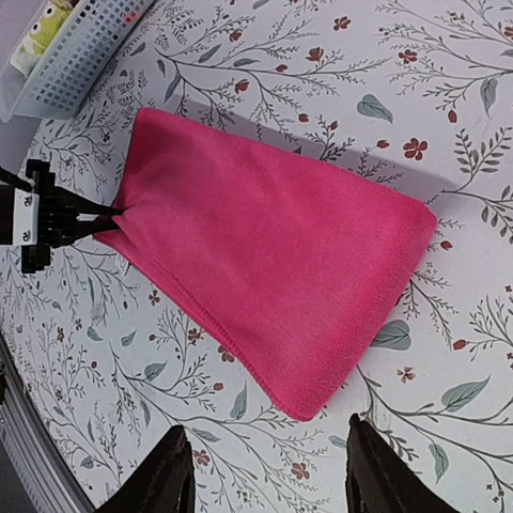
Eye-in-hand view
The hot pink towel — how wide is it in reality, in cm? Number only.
14.2
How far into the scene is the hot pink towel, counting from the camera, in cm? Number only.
24.1
